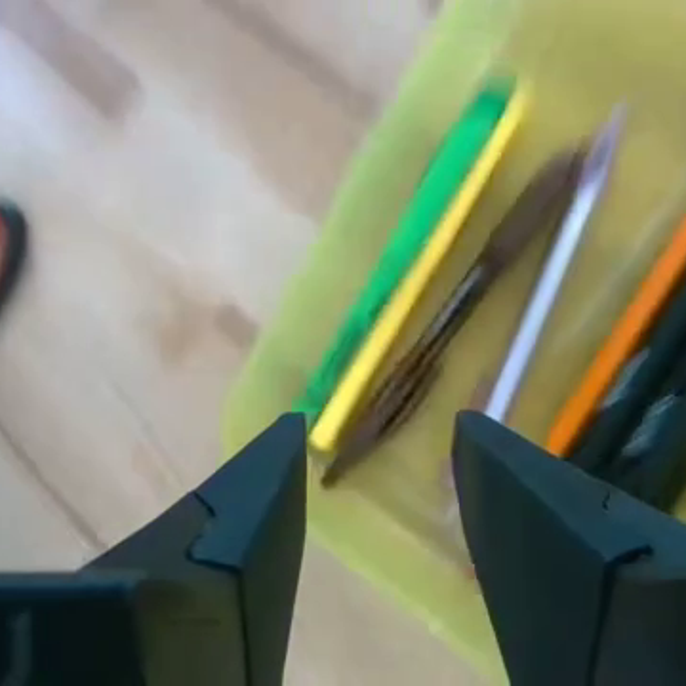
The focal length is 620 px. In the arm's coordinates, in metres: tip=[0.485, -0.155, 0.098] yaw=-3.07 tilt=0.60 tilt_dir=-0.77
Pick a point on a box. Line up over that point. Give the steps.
Box: pixel (509, 391)
Going straight down, the gripper lands at: (497, 418)
Error right in the image ≈ 0.005 m
Error up in the image ≈ 0.009 m
Image right, in the arm's axes = (cos(yaw), sin(yaw)) = (cos(-3.07), sin(-3.07)) = (-0.997, -0.072)
Image up, in the arm's axes = (-sin(yaw), cos(yaw)) = (0.072, -0.997)
Move = error right * image right + error up * image up = 0.005 * (-0.997, -0.072) + 0.009 * (0.072, -0.997) = (-0.004, -0.009) m
New position = tip + move = (0.485, -0.155) + (-0.004, -0.009) = (0.481, -0.164) m
Length of the move = sqrt((-0.004)^2 + (-0.009)^2) = 0.010 m
Lined up before the move (within 0.02 m)? 0.010 < 0.02, so yes
